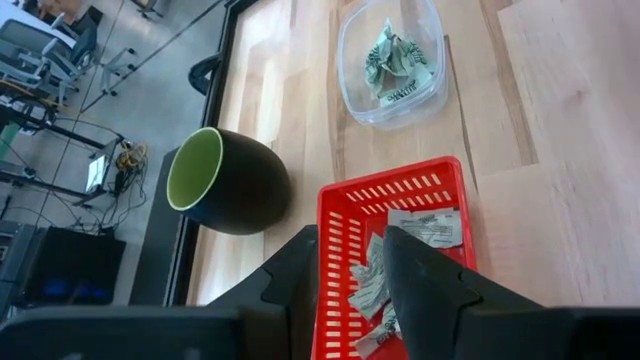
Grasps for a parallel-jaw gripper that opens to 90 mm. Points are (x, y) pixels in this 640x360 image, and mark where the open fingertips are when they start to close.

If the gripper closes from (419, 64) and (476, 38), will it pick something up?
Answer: Yes

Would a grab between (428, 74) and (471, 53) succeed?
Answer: Yes

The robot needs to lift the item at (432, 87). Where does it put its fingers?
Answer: [[431, 54], [460, 41]]

